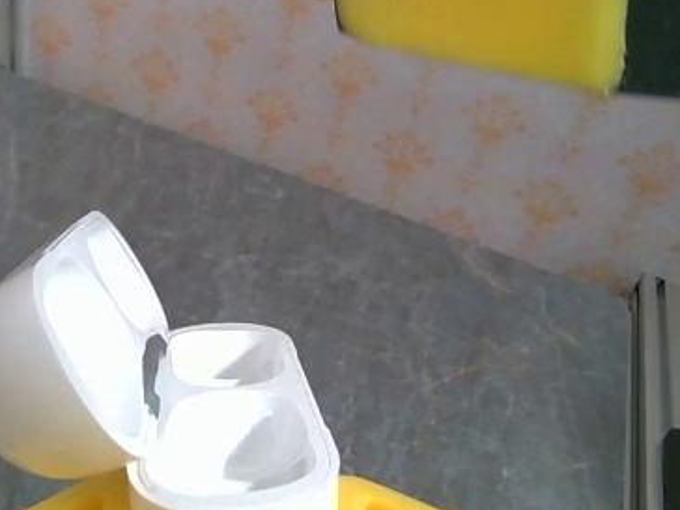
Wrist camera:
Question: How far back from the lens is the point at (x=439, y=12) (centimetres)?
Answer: 10.7 centimetres

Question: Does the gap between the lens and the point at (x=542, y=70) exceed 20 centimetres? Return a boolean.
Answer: False

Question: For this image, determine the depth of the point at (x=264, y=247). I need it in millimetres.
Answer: 613 millimetres

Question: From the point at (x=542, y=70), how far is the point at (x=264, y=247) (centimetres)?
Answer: 51.4 centimetres

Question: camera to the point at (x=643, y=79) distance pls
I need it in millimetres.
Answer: 109 millimetres

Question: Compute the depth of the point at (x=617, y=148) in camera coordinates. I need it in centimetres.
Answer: 67.9 centimetres

